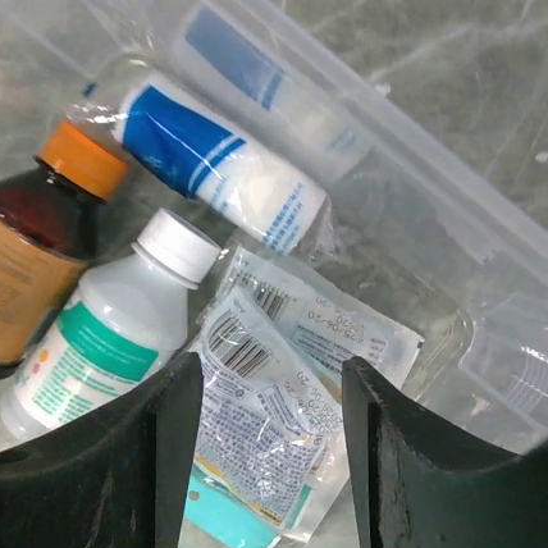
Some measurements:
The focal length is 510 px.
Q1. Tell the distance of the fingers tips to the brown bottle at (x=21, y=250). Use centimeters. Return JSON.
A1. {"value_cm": 10.2}

